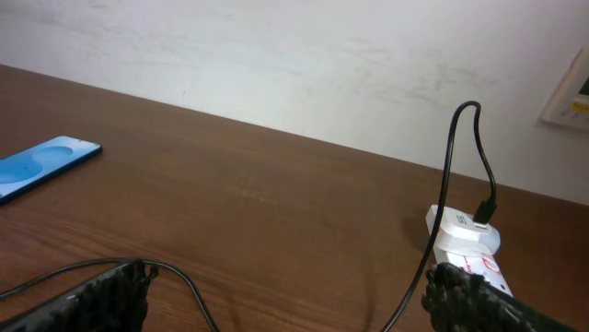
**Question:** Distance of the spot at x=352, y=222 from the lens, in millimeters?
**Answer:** 409 millimeters

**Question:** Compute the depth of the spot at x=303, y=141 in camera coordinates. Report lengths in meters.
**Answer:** 0.612 meters

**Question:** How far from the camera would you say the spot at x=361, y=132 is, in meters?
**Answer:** 0.604 meters

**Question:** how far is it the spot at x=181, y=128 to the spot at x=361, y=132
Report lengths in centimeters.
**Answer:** 35.1 centimeters

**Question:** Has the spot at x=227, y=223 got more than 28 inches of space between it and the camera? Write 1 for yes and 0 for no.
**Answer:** 0

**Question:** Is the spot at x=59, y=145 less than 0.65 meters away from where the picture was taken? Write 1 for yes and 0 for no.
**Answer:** 1

